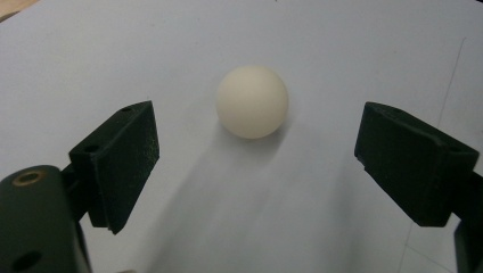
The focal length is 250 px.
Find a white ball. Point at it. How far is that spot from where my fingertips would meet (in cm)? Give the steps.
Where the fingertips would meet: at (252, 125), depth ≈ 10.8 cm
White ball: at (252, 98), depth ≈ 11.8 cm
Forward = object depth - fingertip depth = 11.8 - 10.8 = 1.0 cm
Right of the fingertips ≈ 0.1 cm
Down from the fingertips ≈ -1.4 cm
Distance = √(forward² + right² + down²) = √(1.0² + 0.1² + (-1.4)²) = 1.7 cm
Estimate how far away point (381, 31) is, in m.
0.20
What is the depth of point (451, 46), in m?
0.20
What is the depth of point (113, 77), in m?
0.16
